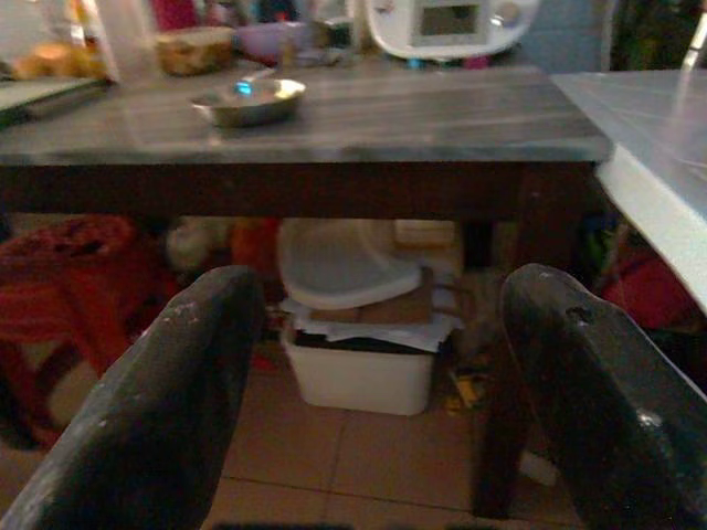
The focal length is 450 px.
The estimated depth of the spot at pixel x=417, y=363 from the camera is 89 cm.
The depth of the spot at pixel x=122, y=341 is 81 cm.
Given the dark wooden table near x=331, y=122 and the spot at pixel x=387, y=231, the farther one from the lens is the spot at pixel x=387, y=231.
